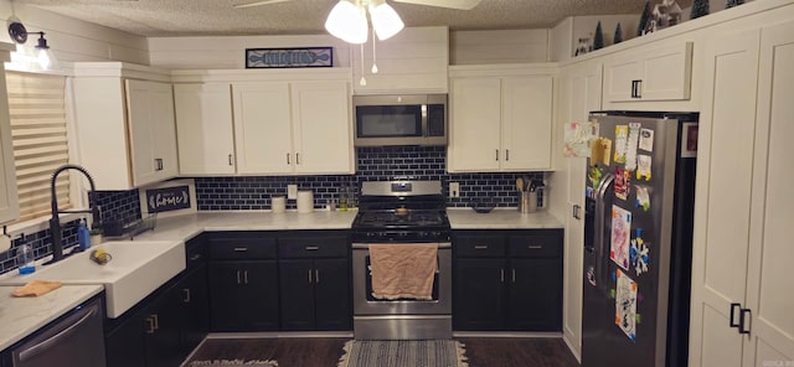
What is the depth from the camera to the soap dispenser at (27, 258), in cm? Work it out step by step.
Edge pixels: (27, 244), (27, 275)
True size across the view ≈ 16.7 cm
Size in pixels = 275 - 244 = 31 px
Focal length ≈ 550 px
Depth = focal length × true size / size in pixels = 550 × 16.7 / 31 = 296.3 cm
